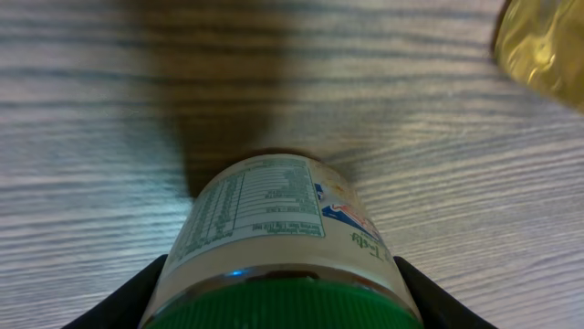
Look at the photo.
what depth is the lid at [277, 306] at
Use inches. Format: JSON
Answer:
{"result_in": 2.1}
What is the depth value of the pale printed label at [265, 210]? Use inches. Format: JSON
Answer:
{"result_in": 3.1}
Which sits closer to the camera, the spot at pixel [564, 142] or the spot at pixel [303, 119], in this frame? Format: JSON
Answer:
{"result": "spot at pixel [303, 119]"}
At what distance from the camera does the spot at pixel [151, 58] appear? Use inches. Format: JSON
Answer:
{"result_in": 3.5}
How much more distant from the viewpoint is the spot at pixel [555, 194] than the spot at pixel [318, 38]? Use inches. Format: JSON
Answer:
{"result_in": 2.4}
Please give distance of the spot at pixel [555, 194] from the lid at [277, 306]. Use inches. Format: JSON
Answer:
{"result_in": 7.0}
